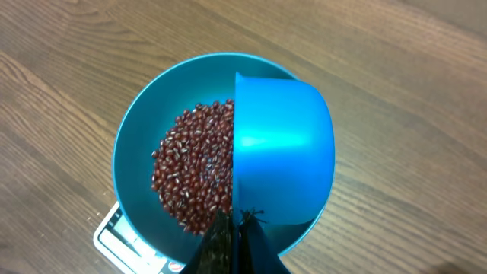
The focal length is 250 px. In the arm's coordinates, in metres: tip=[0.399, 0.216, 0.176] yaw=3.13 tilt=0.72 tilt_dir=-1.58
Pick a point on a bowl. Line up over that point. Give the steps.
Bowl: at (198, 81)
Spot straight below the gripper: (241, 216)
Gap right in the picture ~ -0.040 m
Gap up in the picture ~ 0.120 m
Picture right, in the arm's axes = (cos(yaw), sin(yaw)) = (cos(3.13), sin(3.13)) = (-1.000, 0.012)
Picture up, in the arm's axes = (-sin(yaw), cos(yaw)) = (-0.012, -1.000)
Move = gap right * picture right + gap up * picture up = -0.040 * (-1.000, 0.012) + 0.120 * (-0.012, -1.000) = (0.039, -0.120) m
Target = tip + move = (0.399, 0.216) + (0.039, -0.120) = (0.438, 0.096) m
Length of the move = sqrt(0.039**2 + (-0.120)**2) = 0.126 m
Lined up before the move (within 0.02 m)? 0.126 >= 0.02, so no
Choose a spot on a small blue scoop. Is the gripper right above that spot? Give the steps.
Small blue scoop: at (283, 129)
Spot straight below the gripper: (241, 216)
Gap right in the picture ~ 0.018 m
Gap up in the picture ~ 0.039 m
Picture right, in the arm's axes = (cos(yaw), sin(yaw)) = (cos(3.13), sin(3.13)) = (-1.000, 0.012)
Picture up, in the arm's axes = (-sin(yaw), cos(yaw)) = (-0.012, -1.000)
Move = gap right * picture right + gap up * picture up = 0.018 * (-1.000, 0.012) + 0.039 * (-0.012, -1.000) = (-0.018, -0.039) m
Target = tip + move = (0.399, 0.216) + (-0.018, -0.039) = (0.381, 0.177) m
Length of the move = sqrt((-0.018)**2 + (-0.039)**2) = 0.043 m
Lined up (within 0.02 m)? 0.043 >= 0.02, so no
